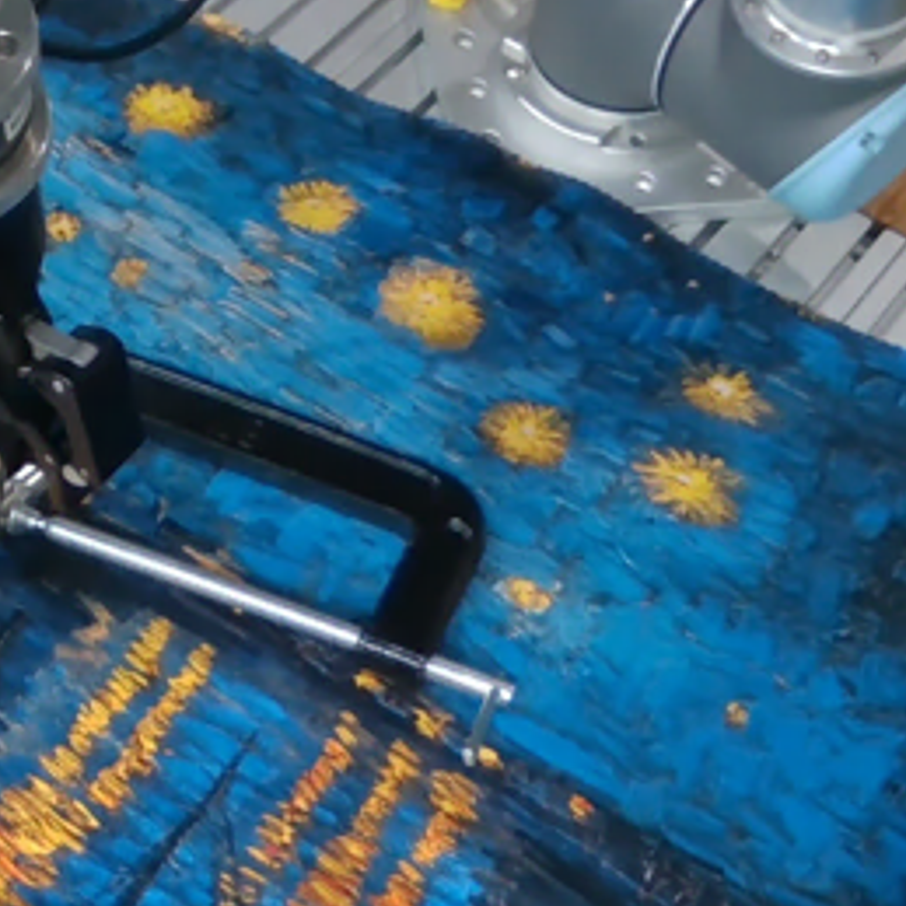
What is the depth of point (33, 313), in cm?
54.9
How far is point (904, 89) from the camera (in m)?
0.838
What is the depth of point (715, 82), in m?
0.895
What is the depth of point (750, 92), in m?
0.871
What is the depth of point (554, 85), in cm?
100.1
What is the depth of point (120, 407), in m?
0.563
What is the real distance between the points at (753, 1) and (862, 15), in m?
0.066
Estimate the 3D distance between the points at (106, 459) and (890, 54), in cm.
49.6
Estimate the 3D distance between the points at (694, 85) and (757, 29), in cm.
6.8
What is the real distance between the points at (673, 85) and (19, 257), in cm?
53.2
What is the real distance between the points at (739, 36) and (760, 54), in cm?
2.1
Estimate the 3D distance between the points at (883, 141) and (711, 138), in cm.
10.6
